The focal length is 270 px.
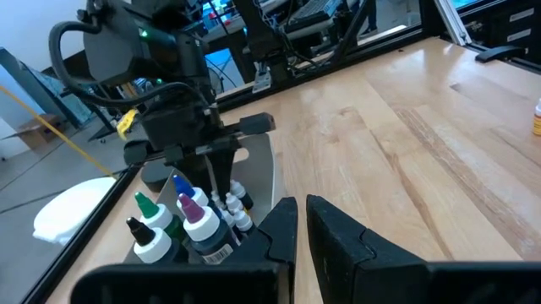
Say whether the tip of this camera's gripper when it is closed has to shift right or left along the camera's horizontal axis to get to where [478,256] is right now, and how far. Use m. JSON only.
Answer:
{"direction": "right", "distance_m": 0.156}

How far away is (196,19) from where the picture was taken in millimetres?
319

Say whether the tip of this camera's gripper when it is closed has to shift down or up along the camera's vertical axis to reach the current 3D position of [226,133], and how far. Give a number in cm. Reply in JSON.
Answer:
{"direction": "up", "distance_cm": 4.4}

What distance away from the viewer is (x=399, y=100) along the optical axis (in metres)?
0.461

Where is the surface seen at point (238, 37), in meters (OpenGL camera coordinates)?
(-0.133, 0.462, -1.070)

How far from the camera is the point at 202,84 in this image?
0.316 m

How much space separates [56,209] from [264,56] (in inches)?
48.21

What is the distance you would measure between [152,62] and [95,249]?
0.341 m

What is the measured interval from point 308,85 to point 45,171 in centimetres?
511.2

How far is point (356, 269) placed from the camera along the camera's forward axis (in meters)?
0.057

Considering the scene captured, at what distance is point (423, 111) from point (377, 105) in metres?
0.081

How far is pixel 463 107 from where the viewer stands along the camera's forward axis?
380 mm

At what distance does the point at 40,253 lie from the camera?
7.342 feet

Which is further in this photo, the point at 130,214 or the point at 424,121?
the point at 130,214

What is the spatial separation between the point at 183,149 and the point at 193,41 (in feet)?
0.412

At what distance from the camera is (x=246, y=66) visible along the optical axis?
43.72 inches

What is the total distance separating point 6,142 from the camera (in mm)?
5111

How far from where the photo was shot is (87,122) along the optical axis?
17.784 feet

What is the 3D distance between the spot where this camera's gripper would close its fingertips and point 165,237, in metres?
0.170

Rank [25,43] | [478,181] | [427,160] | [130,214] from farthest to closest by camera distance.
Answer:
[130,214]
[25,43]
[427,160]
[478,181]

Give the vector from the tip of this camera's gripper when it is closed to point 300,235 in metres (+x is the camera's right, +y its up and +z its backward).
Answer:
(0.021, -0.070, -0.197)

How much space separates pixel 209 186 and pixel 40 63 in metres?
0.288

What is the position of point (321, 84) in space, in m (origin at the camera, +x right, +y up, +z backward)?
(0.117, 0.170, -0.652)

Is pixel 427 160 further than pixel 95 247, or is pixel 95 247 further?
pixel 95 247

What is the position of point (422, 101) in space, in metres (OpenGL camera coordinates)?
(0.237, 0.085, -0.430)

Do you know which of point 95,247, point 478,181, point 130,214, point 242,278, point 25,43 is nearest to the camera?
point 242,278

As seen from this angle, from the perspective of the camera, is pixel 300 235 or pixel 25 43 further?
pixel 25 43
